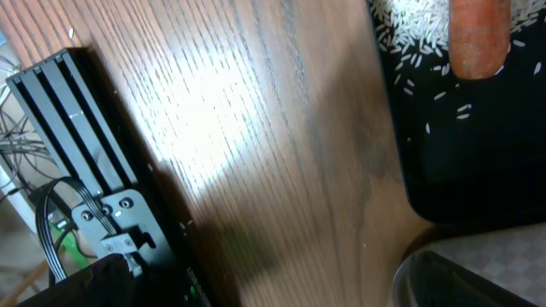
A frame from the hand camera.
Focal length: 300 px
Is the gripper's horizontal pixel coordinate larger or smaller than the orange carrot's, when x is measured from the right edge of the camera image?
Larger
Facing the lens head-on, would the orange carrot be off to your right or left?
Left
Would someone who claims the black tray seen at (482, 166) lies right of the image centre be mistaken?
No
